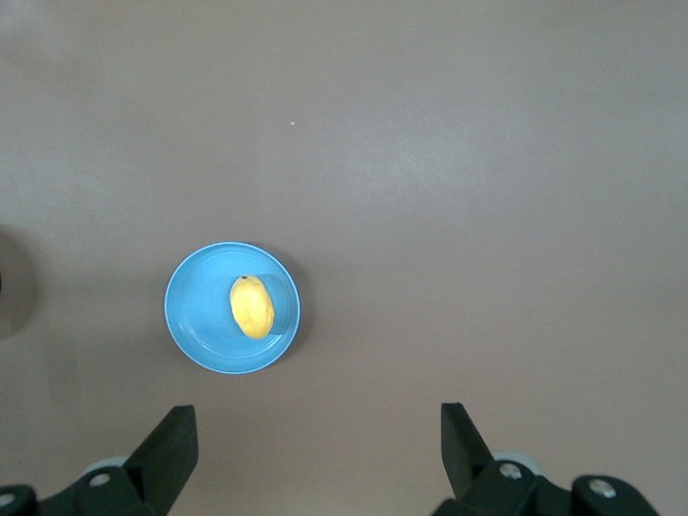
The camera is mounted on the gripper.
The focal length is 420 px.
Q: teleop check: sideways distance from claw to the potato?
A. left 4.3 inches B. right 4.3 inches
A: A.
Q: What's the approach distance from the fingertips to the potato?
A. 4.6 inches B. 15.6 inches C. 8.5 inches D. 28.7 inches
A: B.
